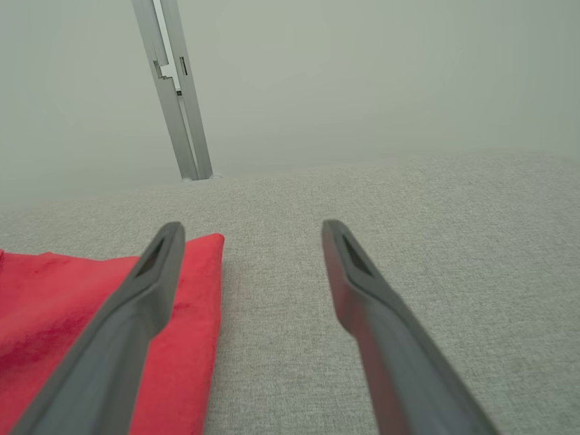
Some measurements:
Q1. Depth estimate for the spot at (185, 307), please. No need to be exact.
A1. I'd say 23 cm.

Q2. Figure out the depth difference between the spot at (381, 124) and the closer spot at (122, 304)
No need to be exact.
A2. 68 cm more distance.

Q3. how far away is the spot at (475, 12) from the camera in this shot
No need to be exact.
A3. Close to 65 cm.

Q4. Which is the more distant of the spot at (252, 211) and the spot at (500, 105)?
A4. The farther one is the spot at (500, 105).

Q5. What is the depth value of the spot at (576, 245)? No need to be exact.
A5. 31 cm or so.

